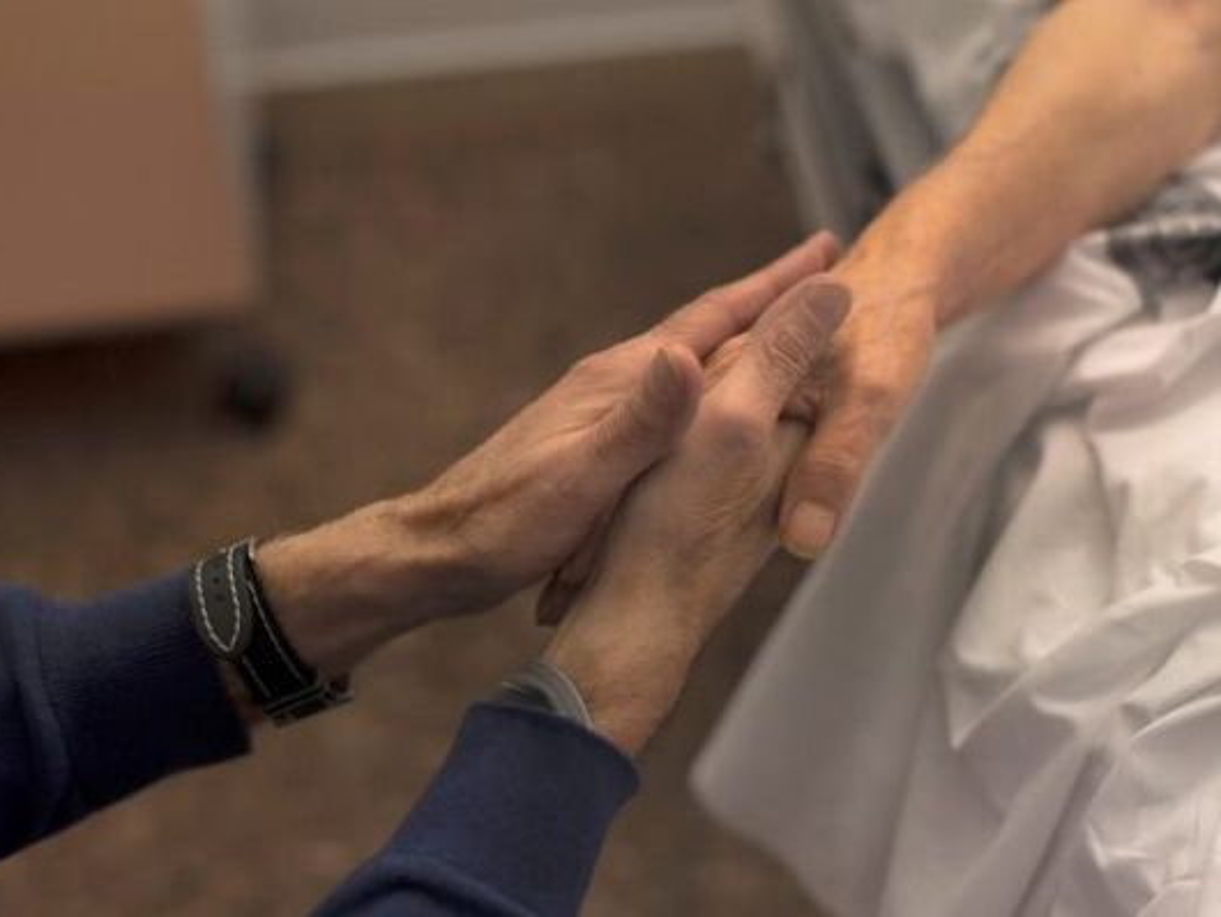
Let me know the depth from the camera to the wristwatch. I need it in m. About 0.924 m
